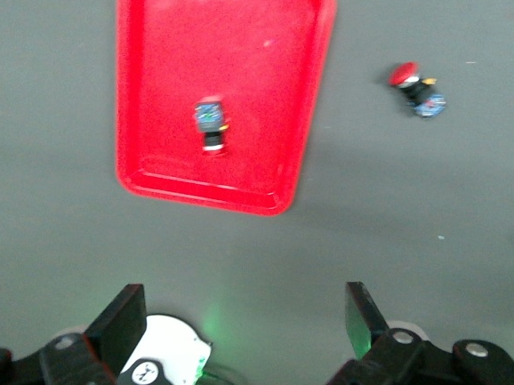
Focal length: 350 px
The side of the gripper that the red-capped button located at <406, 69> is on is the right.
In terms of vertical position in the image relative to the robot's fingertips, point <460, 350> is further down.
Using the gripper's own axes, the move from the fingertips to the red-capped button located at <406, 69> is 0.193 m right, 0.176 m up and 0.307 m forward.
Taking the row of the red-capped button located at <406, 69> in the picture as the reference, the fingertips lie below it.
